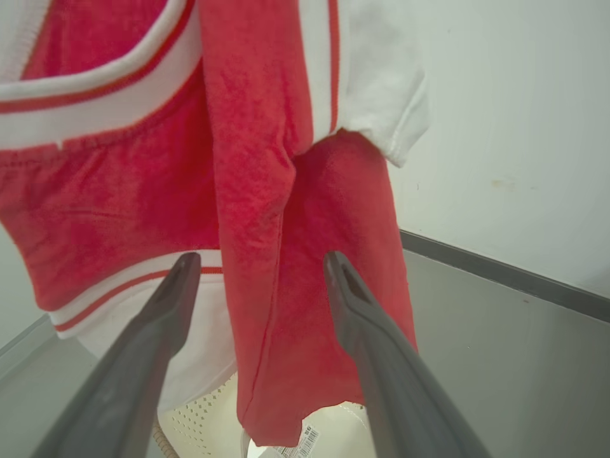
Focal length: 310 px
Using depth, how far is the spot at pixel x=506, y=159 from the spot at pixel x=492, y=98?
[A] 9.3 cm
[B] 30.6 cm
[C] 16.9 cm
[A] 9.3 cm
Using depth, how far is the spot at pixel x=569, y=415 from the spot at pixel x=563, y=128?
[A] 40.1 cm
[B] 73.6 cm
[A] 40.1 cm
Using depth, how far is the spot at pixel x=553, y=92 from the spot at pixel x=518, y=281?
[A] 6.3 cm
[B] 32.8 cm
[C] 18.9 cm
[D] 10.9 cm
[B] 32.8 cm
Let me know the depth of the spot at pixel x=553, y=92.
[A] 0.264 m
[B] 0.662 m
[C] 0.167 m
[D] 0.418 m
[D] 0.418 m
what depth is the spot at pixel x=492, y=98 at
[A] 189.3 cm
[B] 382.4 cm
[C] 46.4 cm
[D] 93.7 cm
[C] 46.4 cm
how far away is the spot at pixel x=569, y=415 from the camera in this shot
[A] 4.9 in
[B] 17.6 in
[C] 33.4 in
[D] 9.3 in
[B] 17.6 in
